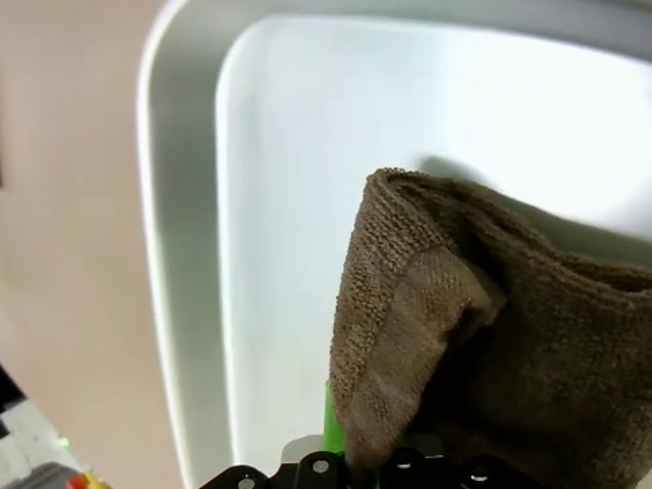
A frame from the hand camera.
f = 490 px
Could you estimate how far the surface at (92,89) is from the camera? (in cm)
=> 23.1
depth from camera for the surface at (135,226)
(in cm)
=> 24.0
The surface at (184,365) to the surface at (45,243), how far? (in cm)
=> 19.9
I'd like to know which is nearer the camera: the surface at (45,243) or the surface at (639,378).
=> surface at (639,378)
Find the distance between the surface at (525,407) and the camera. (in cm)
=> 11.1
